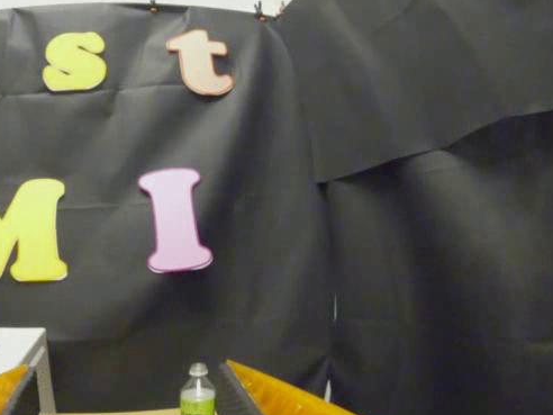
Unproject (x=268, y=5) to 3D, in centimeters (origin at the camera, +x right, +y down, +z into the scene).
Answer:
(6.7, -91.9, 127.7)

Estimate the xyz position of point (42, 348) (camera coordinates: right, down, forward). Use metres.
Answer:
(-0.435, 0.323, 0.543)

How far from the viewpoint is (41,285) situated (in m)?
0.72

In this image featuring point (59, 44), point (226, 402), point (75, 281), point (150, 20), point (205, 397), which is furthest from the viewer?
point (150, 20)

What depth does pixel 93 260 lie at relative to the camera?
2.610ft

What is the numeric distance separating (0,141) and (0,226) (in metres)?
0.28

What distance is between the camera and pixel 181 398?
517 millimetres

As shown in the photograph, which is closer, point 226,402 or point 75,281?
point 226,402

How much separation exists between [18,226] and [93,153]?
306 mm

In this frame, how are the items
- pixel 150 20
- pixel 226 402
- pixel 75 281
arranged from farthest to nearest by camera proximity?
pixel 150 20
pixel 75 281
pixel 226 402

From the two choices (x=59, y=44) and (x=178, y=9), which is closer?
(x=59, y=44)

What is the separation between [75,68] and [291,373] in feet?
3.93

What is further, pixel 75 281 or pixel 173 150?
pixel 173 150

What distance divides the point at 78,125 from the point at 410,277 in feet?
3.15

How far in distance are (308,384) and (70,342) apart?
690 millimetres

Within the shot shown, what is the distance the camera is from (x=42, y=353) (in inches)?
21.05

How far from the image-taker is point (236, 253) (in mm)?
951

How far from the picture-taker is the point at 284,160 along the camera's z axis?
1.05 meters

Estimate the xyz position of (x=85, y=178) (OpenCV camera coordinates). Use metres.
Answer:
(-0.490, -0.093, 0.838)

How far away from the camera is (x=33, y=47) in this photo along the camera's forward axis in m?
0.83

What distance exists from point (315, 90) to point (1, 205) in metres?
0.98

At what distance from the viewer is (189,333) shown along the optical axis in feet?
2.81

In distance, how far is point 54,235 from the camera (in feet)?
2.52
